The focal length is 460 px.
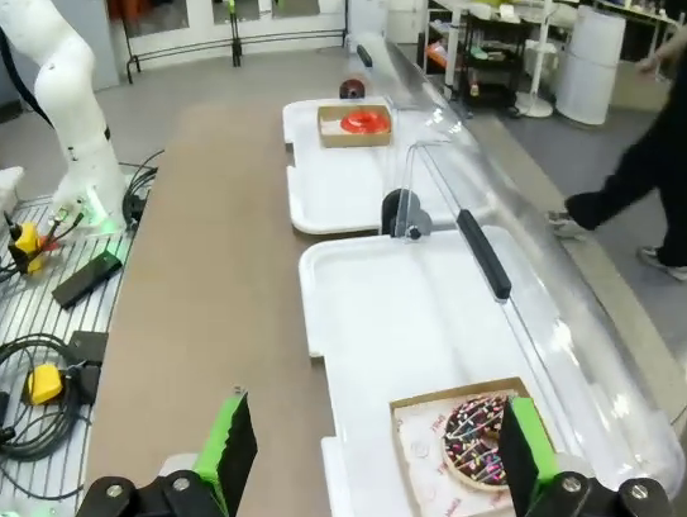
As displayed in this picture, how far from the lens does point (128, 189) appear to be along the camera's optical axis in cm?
96.2

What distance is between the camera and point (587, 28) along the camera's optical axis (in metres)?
2.470

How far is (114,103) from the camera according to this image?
335.3 cm

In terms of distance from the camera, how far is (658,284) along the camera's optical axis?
179.5 cm

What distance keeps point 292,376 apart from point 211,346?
0.356ft

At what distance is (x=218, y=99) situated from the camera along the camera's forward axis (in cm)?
319.7

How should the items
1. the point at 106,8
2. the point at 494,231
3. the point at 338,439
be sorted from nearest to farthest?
1. the point at 494,231
2. the point at 338,439
3. the point at 106,8

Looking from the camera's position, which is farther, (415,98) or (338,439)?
(415,98)

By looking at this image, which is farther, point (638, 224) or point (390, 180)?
point (638, 224)

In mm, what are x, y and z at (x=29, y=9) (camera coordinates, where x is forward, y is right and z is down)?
(615, -579, -464)

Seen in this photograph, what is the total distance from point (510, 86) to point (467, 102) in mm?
330

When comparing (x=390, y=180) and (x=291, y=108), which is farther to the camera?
(x=291, y=108)

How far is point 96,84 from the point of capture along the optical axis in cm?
361.1

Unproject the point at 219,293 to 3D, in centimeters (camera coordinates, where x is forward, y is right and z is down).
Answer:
(58.3, -16.2, 4.5)

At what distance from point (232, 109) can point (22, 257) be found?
0.577 meters

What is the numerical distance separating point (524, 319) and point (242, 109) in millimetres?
884

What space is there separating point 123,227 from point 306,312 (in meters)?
0.600

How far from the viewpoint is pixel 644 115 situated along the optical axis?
323.0 centimetres

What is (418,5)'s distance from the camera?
12.404 feet

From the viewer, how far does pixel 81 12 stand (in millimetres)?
3128

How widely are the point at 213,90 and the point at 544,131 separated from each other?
248.4cm

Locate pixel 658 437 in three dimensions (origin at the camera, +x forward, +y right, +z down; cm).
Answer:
(24.0, 21.2, 11.9)

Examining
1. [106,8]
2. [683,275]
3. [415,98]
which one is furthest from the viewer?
[106,8]
